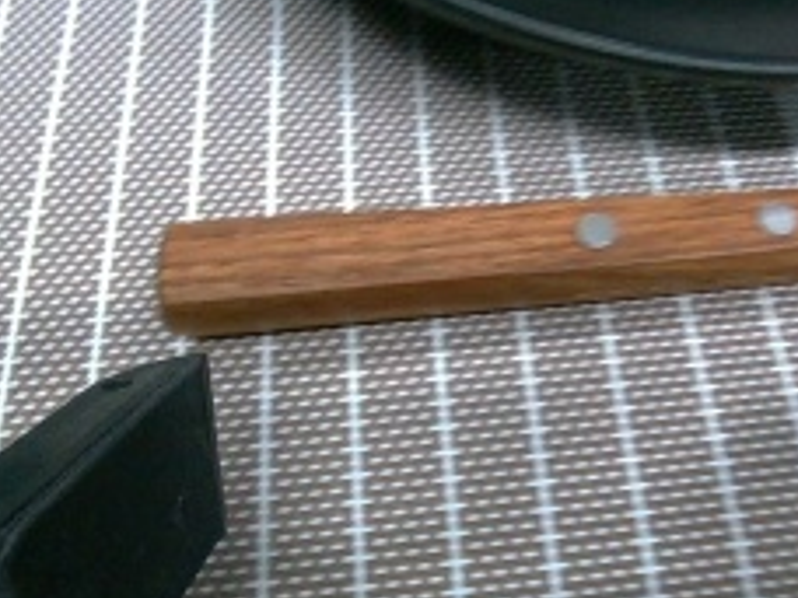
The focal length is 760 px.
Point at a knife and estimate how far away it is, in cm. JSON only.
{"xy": [323, 267], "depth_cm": 10.5}
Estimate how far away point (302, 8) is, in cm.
14.1
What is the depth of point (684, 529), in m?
0.102
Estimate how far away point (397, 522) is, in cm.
10.2
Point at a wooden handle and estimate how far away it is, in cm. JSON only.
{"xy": [260, 274], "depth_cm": 10.4}
